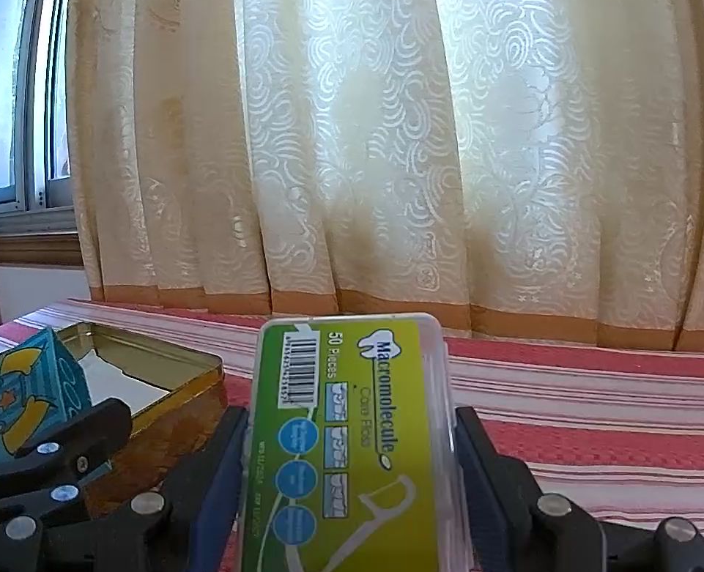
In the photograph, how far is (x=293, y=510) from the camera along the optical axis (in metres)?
0.09

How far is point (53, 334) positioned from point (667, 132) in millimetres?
541

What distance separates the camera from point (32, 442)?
4.05 inches

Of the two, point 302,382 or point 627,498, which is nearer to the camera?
point 302,382

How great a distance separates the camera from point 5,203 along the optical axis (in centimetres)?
81.9

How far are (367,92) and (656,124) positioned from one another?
321 mm

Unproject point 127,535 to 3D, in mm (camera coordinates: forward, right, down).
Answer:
(62, -39, 43)

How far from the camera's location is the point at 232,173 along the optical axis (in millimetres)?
520

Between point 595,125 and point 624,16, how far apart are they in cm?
13.8

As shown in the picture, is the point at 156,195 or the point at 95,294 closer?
the point at 156,195

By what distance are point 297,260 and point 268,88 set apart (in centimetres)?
20.2

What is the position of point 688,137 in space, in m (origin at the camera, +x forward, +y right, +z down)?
(0.366, 0.364, -0.164)

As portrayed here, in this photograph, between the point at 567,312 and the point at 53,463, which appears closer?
the point at 53,463

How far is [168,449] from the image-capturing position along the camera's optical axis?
0.26 metres

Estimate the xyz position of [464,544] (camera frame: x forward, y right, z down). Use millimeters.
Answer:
(85, 25, 56)

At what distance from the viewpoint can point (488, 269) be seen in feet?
1.60

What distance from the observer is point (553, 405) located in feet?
1.13

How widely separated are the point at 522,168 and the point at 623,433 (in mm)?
280

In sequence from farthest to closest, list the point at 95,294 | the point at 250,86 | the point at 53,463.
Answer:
the point at 95,294 → the point at 250,86 → the point at 53,463

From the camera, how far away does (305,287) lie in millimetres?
538

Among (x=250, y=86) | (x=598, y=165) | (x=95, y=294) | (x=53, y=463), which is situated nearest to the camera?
(x=53, y=463)

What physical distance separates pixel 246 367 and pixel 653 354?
0.45 m

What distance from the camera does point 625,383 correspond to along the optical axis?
37.3 cm
